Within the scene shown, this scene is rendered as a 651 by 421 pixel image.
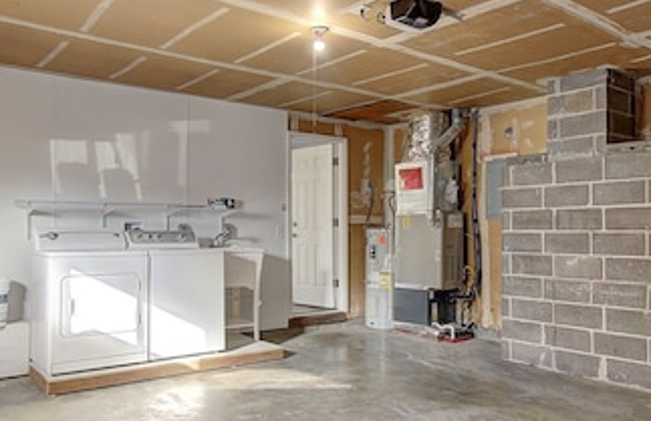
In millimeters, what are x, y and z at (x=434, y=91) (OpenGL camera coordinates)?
(1045, 1135, -5510)

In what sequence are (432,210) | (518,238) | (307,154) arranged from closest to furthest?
(518,238) → (432,210) → (307,154)

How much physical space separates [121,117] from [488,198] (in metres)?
3.71

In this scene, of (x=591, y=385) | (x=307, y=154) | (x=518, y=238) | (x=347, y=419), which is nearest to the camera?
(x=347, y=419)

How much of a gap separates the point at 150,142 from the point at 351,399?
10.2ft

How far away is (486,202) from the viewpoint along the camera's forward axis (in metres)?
6.08

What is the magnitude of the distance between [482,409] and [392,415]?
61 cm

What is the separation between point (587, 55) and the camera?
4251 millimetres

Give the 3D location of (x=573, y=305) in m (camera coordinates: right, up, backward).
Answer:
(1.99, -0.76, -4.58)

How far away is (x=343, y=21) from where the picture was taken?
3664mm

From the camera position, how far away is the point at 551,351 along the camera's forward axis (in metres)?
4.72

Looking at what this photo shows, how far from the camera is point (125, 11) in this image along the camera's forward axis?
355cm

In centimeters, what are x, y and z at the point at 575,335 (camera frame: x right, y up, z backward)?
(199, -99, -456)

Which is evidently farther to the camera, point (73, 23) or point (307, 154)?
point (307, 154)

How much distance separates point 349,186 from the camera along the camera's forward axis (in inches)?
279

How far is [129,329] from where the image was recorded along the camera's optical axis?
14.8 ft

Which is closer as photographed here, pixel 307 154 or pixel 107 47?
pixel 107 47

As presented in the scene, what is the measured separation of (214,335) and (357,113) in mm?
3070

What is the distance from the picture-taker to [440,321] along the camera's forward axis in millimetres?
6149

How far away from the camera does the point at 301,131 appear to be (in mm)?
6676

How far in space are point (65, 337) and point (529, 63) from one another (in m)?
4.03

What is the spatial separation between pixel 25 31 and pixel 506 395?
162 inches

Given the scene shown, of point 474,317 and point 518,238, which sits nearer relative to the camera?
point 518,238
